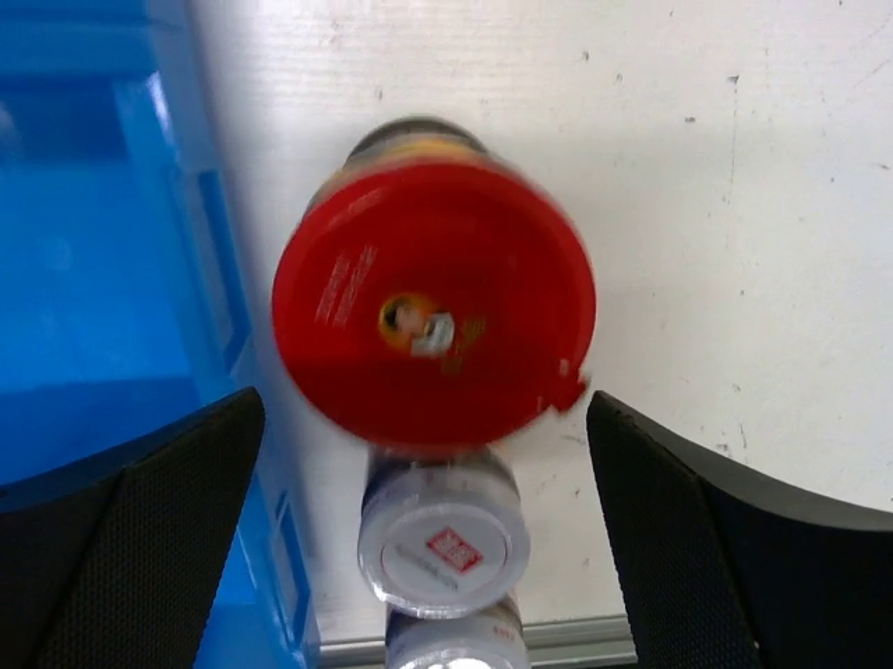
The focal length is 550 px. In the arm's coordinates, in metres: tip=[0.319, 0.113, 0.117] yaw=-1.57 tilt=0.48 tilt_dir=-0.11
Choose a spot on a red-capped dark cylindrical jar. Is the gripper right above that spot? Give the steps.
Red-capped dark cylindrical jar: at (436, 291)
Where the gripper would land: (423, 403)
Gap right in the picture ≈ 0.003 m
Gap up in the picture ≈ 0.042 m
Picture right, in the arm's axes = (cos(yaw), sin(yaw)) = (cos(-1.57), sin(-1.57)) = (0.001, -1.000)
Picture up, in the arm's axes = (-sin(yaw), cos(yaw)) = (1.000, 0.001)
Move = gap right * picture right + gap up * picture up = 0.003 * (0.001, -1.000) + 0.042 * (1.000, 0.001) = (0.042, -0.003) m
Goal = tip + move = (0.319, 0.113) + (0.042, -0.003) = (0.361, 0.110) m
Length of the move = sqrt(0.042^2 + (-0.003)^2) = 0.042 m
Lined up (within 0.02 m)? 0.042 >= 0.02, so no
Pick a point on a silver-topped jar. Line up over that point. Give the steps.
Silver-topped jar: at (444, 540)
Where the gripper would land: (423, 403)
Gap right in the picture ≈ 0.007 m
Gap up in the picture ≈ -0.060 m
Picture right, in the arm's axes = (cos(yaw), sin(yaw)) = (cos(-1.57), sin(-1.57)) = (0.001, -1.000)
Picture up, in the arm's axes = (-sin(yaw), cos(yaw)) = (1.000, 0.001)
Move = gap right * picture right + gap up * picture up = 0.007 * (0.001, -1.000) + (-0.060) * (1.000, 0.001) = (-0.060, -0.007) m
Goal = tip + move = (0.319, 0.113) + (-0.060, -0.007) = (0.259, 0.106) m
Length of the move = sqrt((-0.060)^2 + (-0.007)^2) = 0.060 m
Lined up before the move (within 0.02 m)? 0.060 >= 0.02, so no
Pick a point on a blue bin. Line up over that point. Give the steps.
Blue bin: at (126, 326)
Where the gripper would land: (423, 403)
Gap right in the picture ≈ -0.131 m
Gap up in the picture ≈ -0.016 m (measured parallel to the ground, though from here the point appears above the landing spot)
Picture right, in the arm's axes = (cos(yaw), sin(yaw)) = (cos(-1.57), sin(-1.57)) = (0.001, -1.000)
Picture up, in the arm's axes = (-sin(yaw), cos(yaw)) = (1.000, 0.001)
Move = gap right * picture right + gap up * picture up = -0.131 * (0.001, -1.000) + (-0.016) * (1.000, 0.001) = (-0.016, 0.131) m
Goal = tip + move = (0.319, 0.113) + (-0.016, 0.131) = (0.303, 0.244) m
Length of the move = sqrt((-0.016)^2 + 0.131^2) = 0.132 m
Lined up before the move (within 0.02 m)? 0.132 >= 0.02, so no
